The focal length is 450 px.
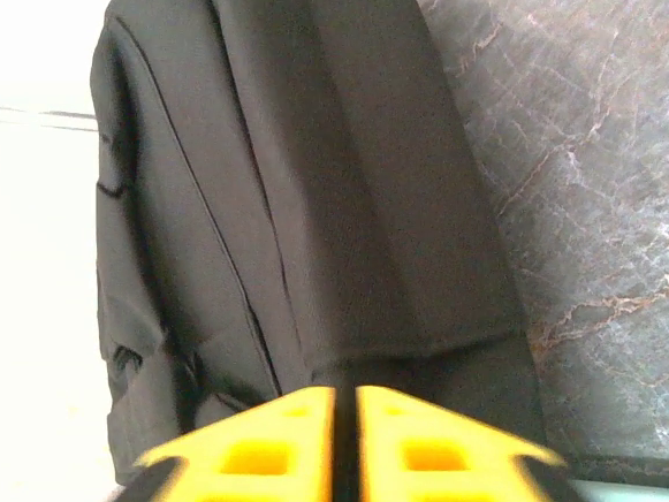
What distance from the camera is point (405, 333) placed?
0.118m

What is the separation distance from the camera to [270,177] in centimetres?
13.5

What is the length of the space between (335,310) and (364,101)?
7.4 centimetres

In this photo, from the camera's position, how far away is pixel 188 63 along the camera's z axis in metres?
0.176

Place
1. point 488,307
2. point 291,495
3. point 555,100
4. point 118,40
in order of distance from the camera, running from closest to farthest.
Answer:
point 291,495 → point 488,307 → point 555,100 → point 118,40

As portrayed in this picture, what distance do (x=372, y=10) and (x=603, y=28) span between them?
8.5cm

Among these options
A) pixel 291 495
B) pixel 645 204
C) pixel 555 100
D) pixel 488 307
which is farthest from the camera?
pixel 555 100

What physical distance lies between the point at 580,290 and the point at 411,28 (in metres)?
0.119

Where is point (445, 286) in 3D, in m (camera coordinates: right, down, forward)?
(0.031, 0.010, 0.127)

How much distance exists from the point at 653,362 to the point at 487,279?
7.5 cm

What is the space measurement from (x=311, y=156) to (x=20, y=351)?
617 mm

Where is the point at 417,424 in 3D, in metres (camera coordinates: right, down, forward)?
(0.014, 0.028, 0.074)

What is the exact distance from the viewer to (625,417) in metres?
0.161

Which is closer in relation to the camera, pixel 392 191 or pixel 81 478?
pixel 392 191

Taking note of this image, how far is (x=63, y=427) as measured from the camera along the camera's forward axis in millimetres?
591

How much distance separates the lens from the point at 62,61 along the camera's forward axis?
0.538m

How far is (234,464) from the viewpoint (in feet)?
0.238

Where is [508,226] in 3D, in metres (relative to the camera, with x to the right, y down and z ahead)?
(0.077, -0.011, 0.198)

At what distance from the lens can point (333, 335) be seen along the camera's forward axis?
0.109 metres

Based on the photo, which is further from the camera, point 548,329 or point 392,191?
point 548,329

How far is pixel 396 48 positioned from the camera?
15.7 cm
